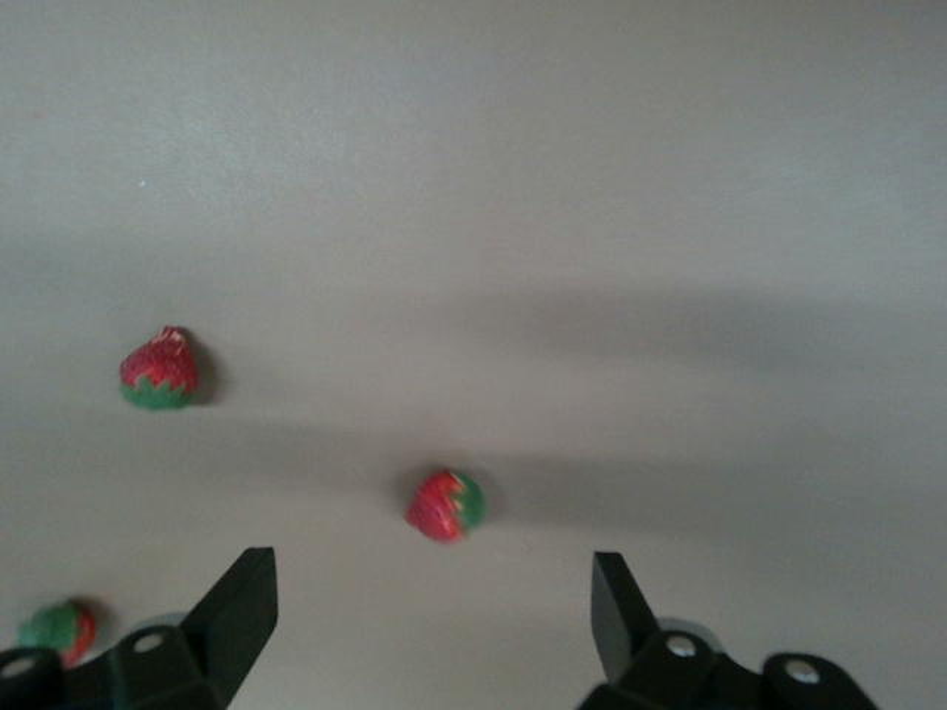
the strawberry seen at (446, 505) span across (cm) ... 3.3
